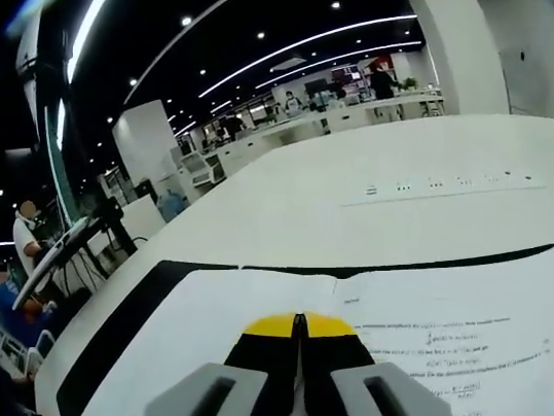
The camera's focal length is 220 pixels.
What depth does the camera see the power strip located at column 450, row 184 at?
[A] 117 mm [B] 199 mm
B
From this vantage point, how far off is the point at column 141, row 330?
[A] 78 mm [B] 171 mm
B
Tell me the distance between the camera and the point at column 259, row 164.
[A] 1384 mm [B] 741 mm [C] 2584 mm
B
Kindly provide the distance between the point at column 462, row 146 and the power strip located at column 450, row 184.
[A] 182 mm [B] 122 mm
A
